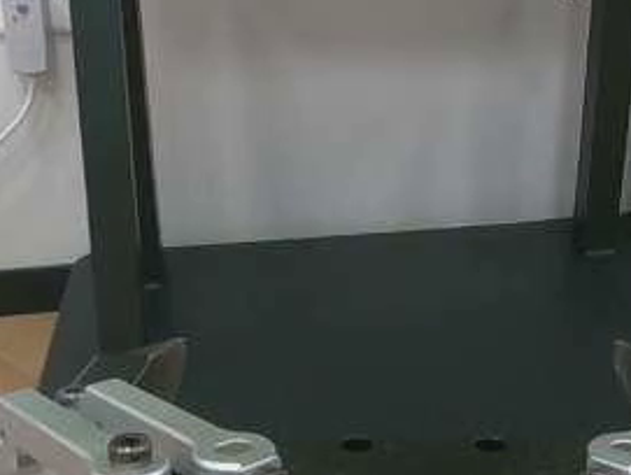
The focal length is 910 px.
Please estimate how far the surface at <50, 324> lies from the surface at <562, 168>. [millimeters]
about 672 mm
Need to know how much deeper the surface at <562, 168> is than the surface at <592, 124>. [millimeters]
about 179 mm
what is distance of the surface at <152, 5> to the camera
[millimeters]
about 1012 mm
The surface at <275, 8> is how far from the surface at <350, 222>? [millimeters]
about 293 mm
Please tell me the depth of the surface at <275, 8> as seen from the camera. [millimeters]
about 1031 mm
what depth is the surface at <50, 324> at
[millimeters]
about 1133 mm
what is distance of the surface at <480, 89> to the camera
[millimeters]
about 1110 mm
